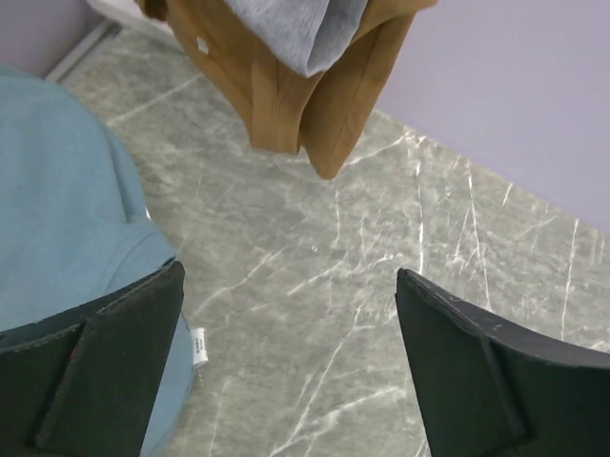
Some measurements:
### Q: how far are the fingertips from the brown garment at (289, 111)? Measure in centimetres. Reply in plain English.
19.5 centimetres in a straight line.

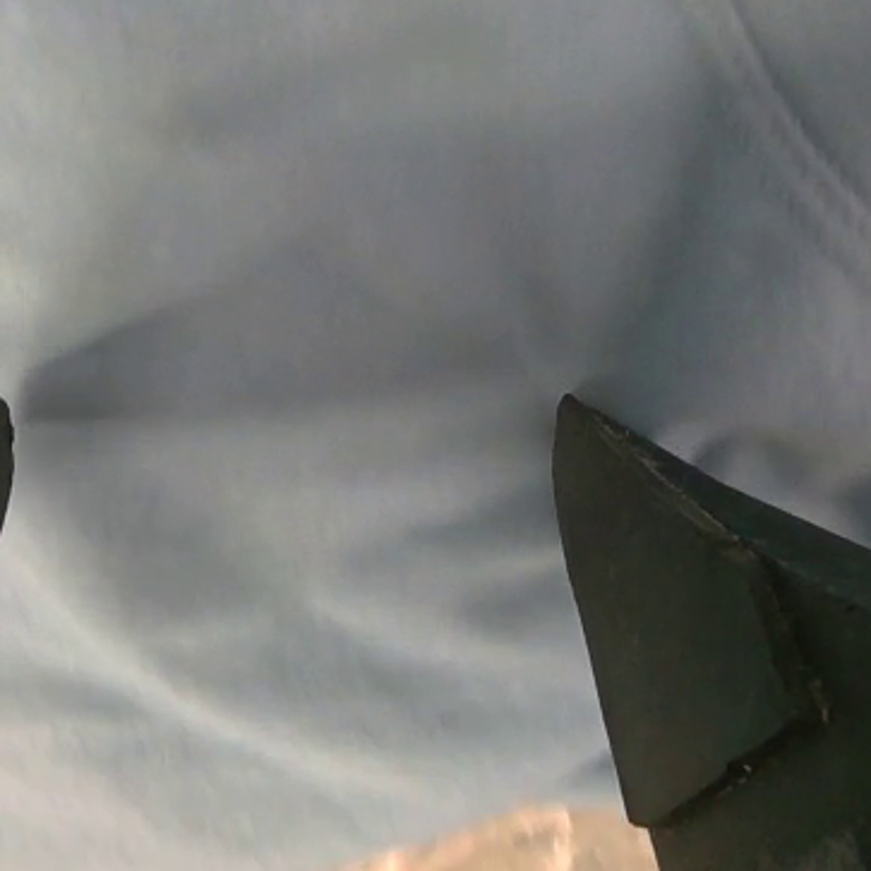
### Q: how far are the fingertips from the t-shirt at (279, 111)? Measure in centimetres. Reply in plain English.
4.9 centimetres in a straight line.

